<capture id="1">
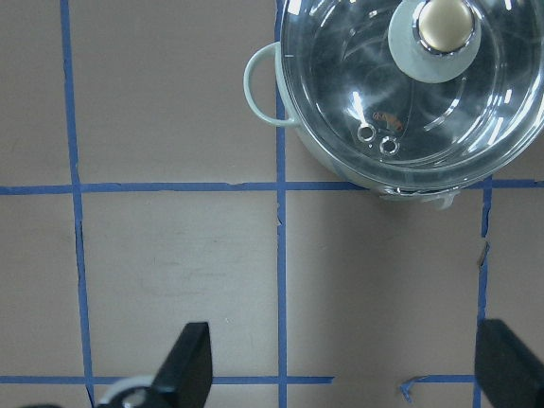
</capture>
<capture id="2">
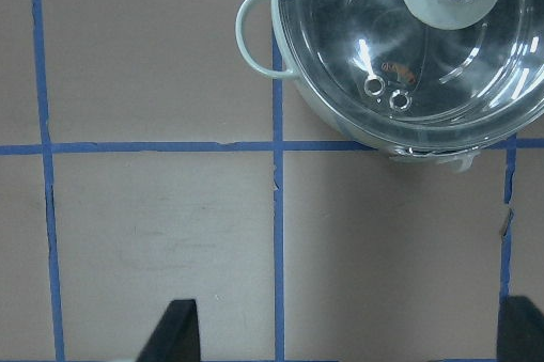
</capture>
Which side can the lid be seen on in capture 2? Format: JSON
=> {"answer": "right"}
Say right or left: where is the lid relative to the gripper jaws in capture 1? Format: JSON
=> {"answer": "right"}
